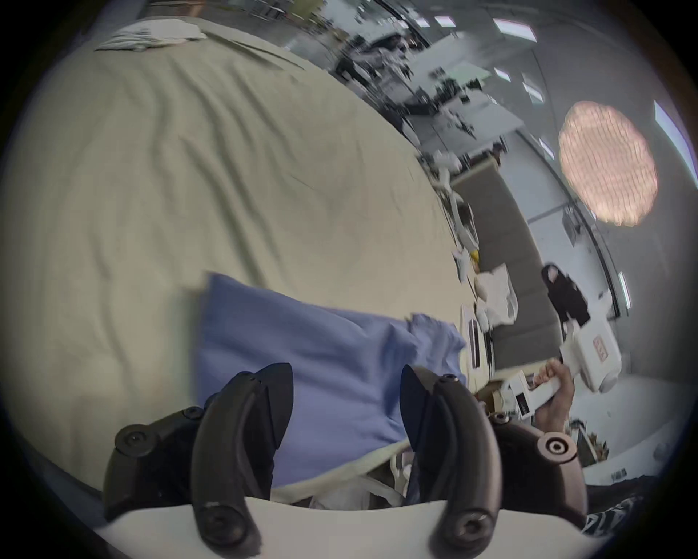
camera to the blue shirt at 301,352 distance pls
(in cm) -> Roughly 15.9 centimetres.
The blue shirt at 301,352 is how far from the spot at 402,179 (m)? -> About 0.564 metres.
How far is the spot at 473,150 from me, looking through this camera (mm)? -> Its depth is about 2048 millimetres.
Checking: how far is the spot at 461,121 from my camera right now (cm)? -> Depth: 182.4 centimetres.
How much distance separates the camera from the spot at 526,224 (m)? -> Maybe 0.768 metres.
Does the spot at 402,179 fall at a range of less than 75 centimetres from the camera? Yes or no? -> yes
